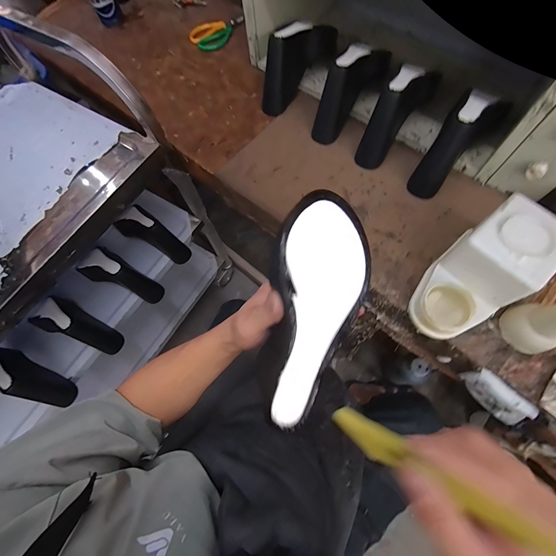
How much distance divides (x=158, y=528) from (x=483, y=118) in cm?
65.1

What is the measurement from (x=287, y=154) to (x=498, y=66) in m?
0.467

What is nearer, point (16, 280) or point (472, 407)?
point (16, 280)

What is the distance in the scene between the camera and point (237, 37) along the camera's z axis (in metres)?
0.716

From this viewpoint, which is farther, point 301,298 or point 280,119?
point 280,119

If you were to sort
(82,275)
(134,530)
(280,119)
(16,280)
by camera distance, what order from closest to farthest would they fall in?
(134,530) < (16,280) < (280,119) < (82,275)

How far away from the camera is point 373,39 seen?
734mm

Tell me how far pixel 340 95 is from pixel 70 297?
2.501ft

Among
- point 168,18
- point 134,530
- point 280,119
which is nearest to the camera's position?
point 134,530

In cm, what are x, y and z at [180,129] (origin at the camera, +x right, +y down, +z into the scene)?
(-21.4, -32.7, 61.4)

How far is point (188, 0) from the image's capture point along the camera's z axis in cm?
77.5

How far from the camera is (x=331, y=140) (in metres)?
0.573

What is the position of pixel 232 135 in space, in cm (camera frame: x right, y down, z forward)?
(-9.7, -30.5, 59.6)

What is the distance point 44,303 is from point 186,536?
26.65 inches

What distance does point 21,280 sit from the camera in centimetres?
46.8

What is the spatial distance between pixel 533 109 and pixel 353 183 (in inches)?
10.47

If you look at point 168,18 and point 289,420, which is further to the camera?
point 168,18

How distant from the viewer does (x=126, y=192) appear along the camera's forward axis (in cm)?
54.3

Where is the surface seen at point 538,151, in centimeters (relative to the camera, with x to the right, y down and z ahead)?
(40.0, -19.4, 42.6)

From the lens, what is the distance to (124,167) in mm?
548

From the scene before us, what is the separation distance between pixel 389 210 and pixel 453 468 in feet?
1.469

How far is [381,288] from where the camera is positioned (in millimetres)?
457

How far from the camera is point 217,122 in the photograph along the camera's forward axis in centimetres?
61.1
